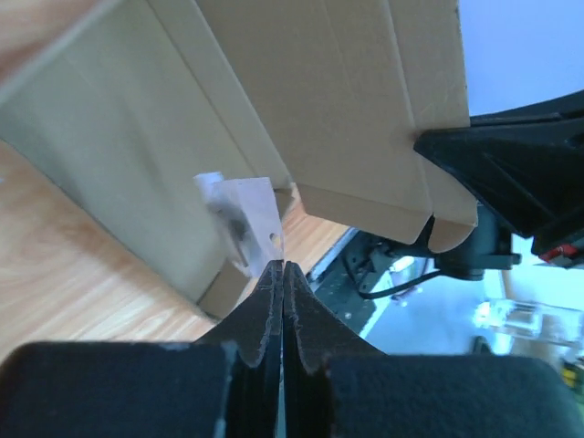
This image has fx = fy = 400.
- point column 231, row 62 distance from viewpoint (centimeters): 28.2
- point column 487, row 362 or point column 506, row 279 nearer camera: point column 487, row 362
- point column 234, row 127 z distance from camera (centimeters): 33.4
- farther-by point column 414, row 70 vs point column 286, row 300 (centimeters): 9.6
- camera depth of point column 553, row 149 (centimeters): 17.8
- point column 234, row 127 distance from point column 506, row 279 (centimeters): 67.1
